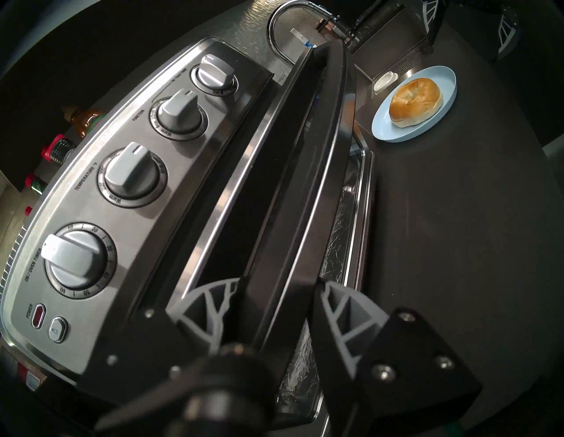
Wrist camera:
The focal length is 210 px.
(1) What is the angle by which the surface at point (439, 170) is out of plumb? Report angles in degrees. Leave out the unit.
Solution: 90
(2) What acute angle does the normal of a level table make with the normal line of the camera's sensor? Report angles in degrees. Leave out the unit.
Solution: 68
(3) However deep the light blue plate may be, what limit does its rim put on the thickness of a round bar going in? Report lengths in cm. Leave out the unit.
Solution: 17.0
